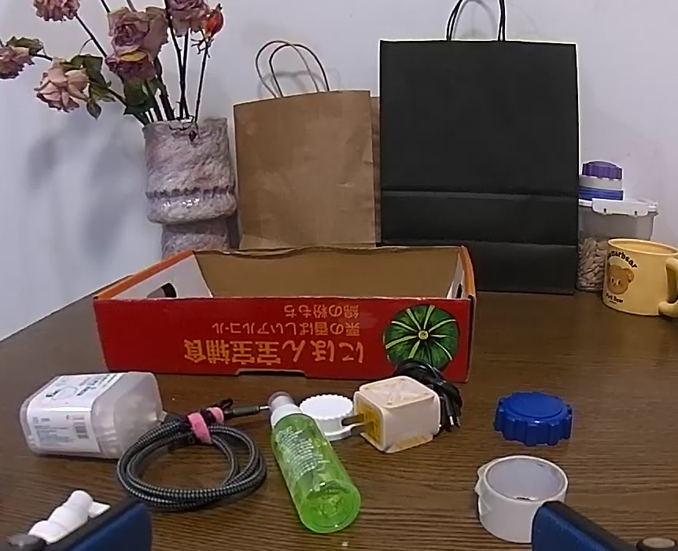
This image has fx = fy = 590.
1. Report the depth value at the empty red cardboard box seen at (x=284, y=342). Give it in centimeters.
46.8cm
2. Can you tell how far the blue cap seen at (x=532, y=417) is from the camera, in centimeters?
35.5cm
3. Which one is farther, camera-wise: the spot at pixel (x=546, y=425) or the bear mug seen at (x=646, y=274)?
the bear mug seen at (x=646, y=274)
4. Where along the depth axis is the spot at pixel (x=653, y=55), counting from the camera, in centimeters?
72.7cm
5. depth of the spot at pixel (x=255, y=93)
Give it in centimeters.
86.4cm
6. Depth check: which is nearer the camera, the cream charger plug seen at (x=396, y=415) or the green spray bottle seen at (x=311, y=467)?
the green spray bottle
